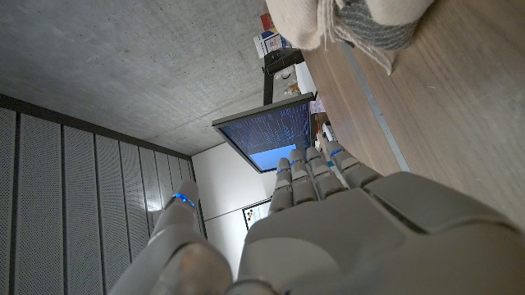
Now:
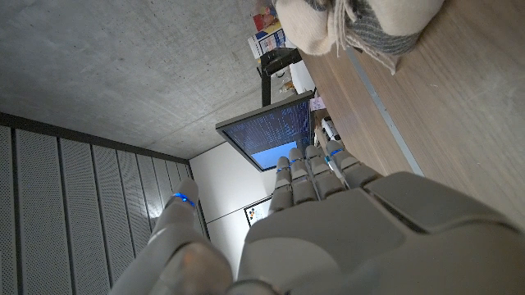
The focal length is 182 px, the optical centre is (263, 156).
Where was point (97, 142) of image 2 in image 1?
[100, 132]
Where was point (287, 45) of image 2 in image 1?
[293, 46]
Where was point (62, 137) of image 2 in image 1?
[66, 124]
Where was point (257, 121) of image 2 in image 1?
[255, 121]
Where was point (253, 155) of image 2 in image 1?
[251, 155]
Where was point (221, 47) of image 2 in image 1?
[227, 45]
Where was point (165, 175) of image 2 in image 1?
[166, 171]
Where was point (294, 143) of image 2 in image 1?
[293, 146]
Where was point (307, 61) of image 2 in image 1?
[308, 61]
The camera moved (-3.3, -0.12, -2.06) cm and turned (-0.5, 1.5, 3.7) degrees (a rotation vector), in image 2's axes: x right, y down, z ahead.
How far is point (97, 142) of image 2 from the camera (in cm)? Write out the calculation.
Same point in image 1: (100, 132)
Lens distortion: small
With the camera's turn undone = (100, 132) rotated by (0.5, -1.5, -3.7) degrees = (90, 141)
Shift in x = 90 − 97 = -7 px, too small to triangulate
Depth ≈ 146.0 cm
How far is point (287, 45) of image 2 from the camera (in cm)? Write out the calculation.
Same point in image 1: (293, 46)
Lens distortion: small, but non-square pixels can throw off triangulation
Depth ≈ 102.1 cm
